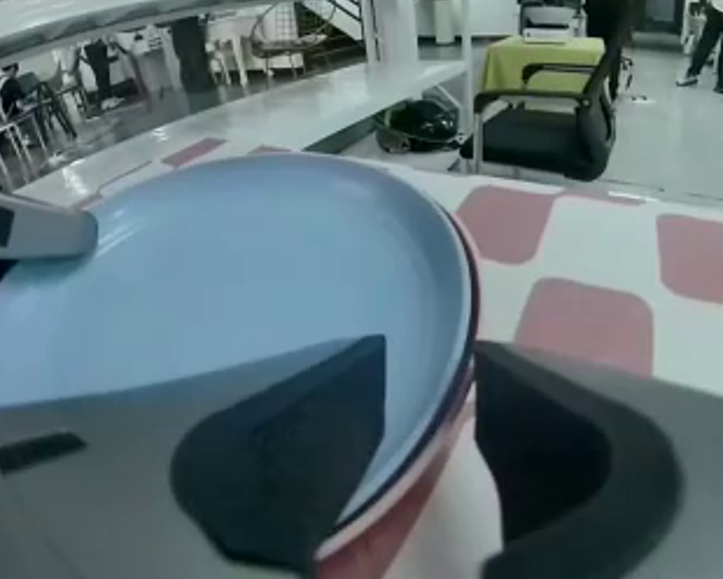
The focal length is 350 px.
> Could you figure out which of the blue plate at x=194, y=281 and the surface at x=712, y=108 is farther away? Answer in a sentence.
Ranking the blue plate at x=194, y=281 and the surface at x=712, y=108 by depth, the farther comes out as the surface at x=712, y=108.
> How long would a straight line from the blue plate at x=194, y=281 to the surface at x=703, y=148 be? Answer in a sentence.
The segment joining the blue plate at x=194, y=281 and the surface at x=703, y=148 has a length of 273 centimeters.
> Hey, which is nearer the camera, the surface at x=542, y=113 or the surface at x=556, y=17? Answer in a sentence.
Between the surface at x=542, y=113 and the surface at x=556, y=17, the one closer to the camera is the surface at x=542, y=113.
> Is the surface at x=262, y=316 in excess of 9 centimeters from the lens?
yes
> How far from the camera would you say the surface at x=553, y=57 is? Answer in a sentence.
Looking through the camera, the surface at x=553, y=57 is about 136 centimeters away.
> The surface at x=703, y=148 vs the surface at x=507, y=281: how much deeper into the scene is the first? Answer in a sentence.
Along the optical axis, the surface at x=703, y=148 is offset behind the surface at x=507, y=281 by 131 centimeters.
